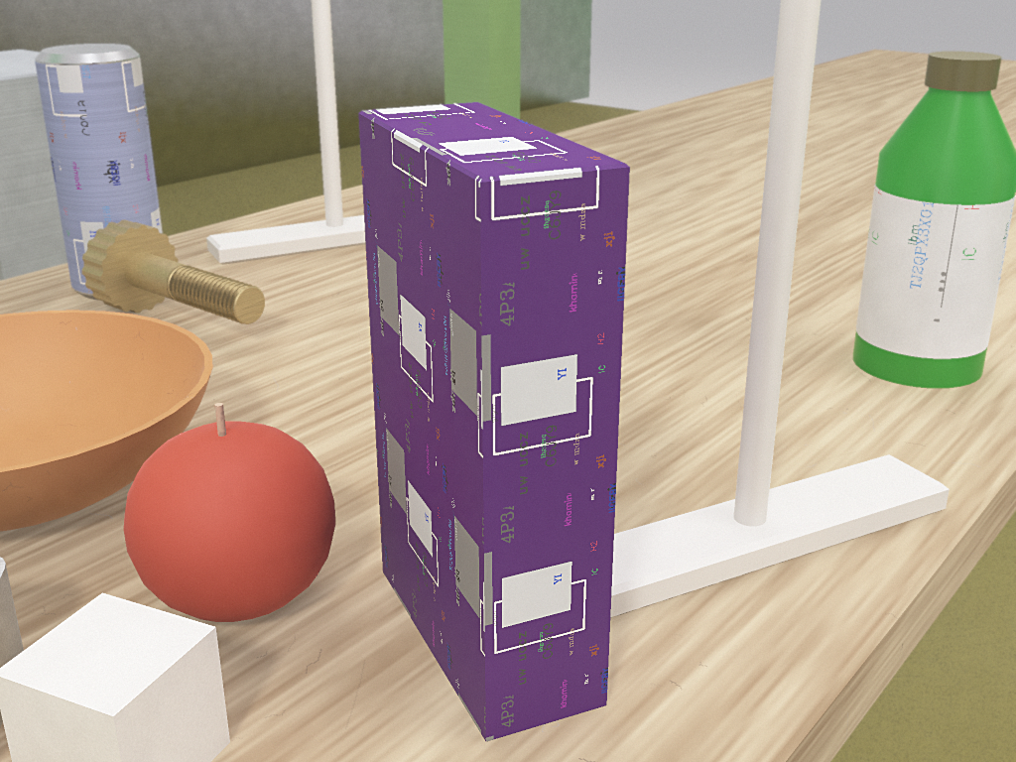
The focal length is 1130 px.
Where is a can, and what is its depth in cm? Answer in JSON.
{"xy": [96, 143], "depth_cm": 59.4}
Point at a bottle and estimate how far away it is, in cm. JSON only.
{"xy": [939, 231], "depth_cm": 49.2}
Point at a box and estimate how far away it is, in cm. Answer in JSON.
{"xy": [497, 399], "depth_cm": 26.4}
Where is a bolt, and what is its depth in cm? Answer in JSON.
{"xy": [146, 271], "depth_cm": 58.8}
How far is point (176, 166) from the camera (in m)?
4.06
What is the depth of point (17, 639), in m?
0.33
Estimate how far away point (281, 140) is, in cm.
438.5
